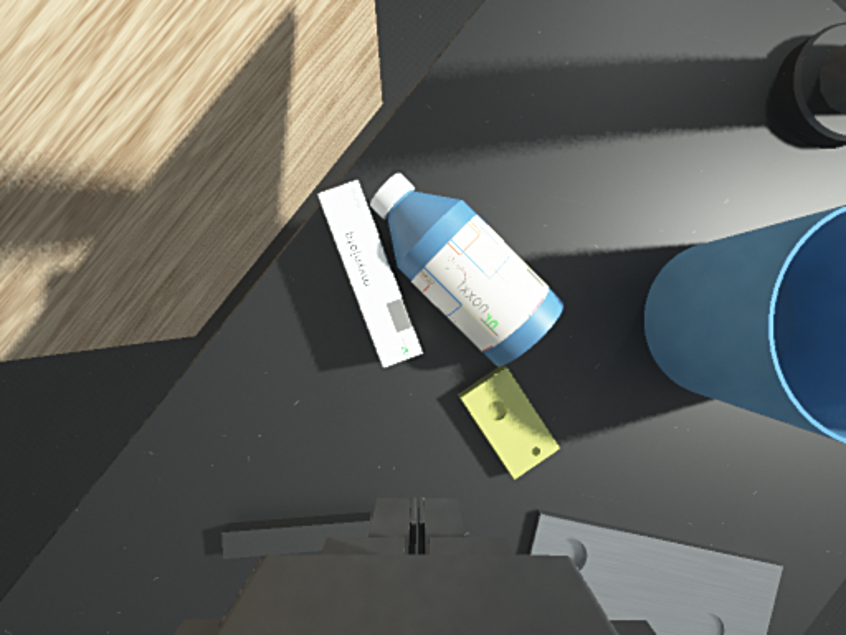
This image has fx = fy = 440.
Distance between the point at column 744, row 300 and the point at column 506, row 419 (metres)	0.167
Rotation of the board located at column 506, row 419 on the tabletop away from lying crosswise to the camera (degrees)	57
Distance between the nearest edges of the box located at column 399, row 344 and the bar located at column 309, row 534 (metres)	0.117
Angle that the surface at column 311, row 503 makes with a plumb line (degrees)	90
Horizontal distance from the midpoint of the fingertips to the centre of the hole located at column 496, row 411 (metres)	0.067
